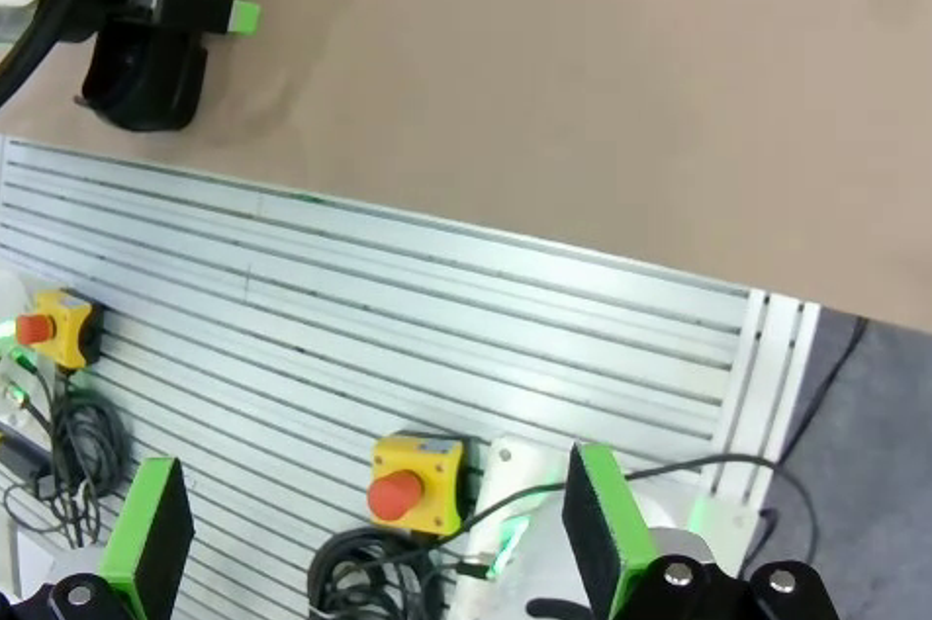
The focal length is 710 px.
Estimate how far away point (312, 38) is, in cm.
51.9
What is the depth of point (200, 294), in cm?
76.7
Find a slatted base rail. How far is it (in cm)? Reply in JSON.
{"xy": [386, 288], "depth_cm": 65.9}
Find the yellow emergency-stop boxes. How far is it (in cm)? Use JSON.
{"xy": [410, 480], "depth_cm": 57.4}
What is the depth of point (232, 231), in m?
0.740
